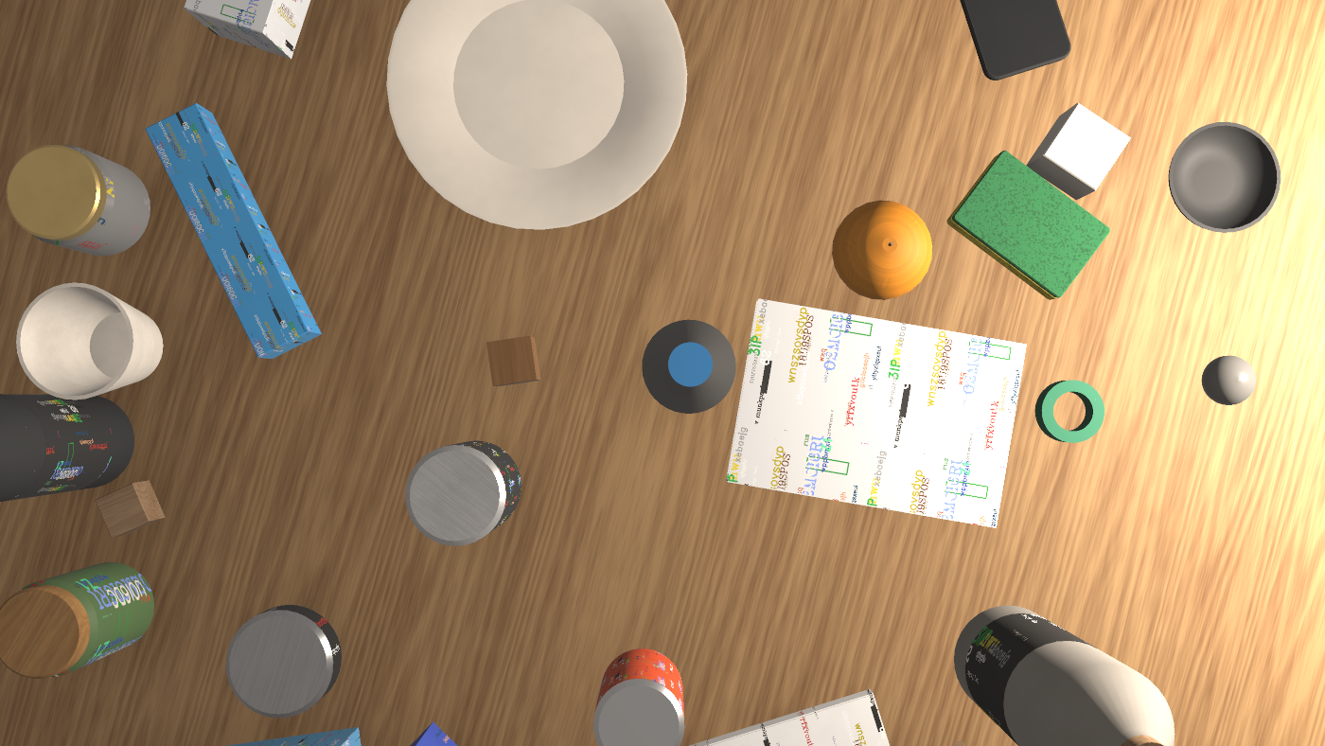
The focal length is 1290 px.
Q: How far from the camera would you say the ball located at <1228, 380> is, in mm?
A: The distance from the camera to the ball located at <1228, 380> is 1015 mm.
Q: How far from the camera would you say the cup located at <85, 342> is, in mm?
A: The distance from the camera to the cup located at <85, 342> is 1047 mm.
Q: How far from the camera would you say the sponge located at <1028, 225> is, in mm?
A: The distance from the camera to the sponge located at <1028, 225> is 1030 mm.
